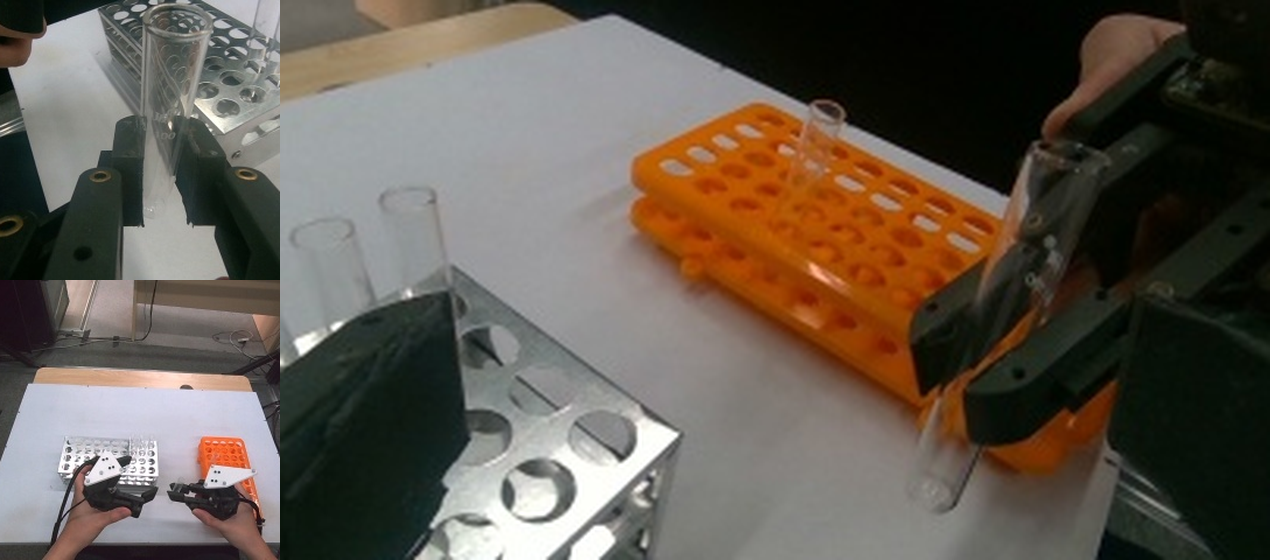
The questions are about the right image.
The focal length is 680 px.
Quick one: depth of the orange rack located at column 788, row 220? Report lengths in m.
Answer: About 0.332 m from the camera.
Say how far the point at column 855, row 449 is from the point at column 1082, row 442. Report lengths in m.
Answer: About 0.102 m apart.
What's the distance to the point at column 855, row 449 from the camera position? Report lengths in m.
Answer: The point at column 855, row 449 sits about 0.296 m away.
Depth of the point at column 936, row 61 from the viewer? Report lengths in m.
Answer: 1.094 m.
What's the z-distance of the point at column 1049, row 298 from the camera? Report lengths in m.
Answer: 0.149 m from the camera.
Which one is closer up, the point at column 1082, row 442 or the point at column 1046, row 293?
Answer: The point at column 1046, row 293, it seems.
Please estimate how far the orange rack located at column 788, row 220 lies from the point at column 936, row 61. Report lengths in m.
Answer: It comes to 0.858 m.
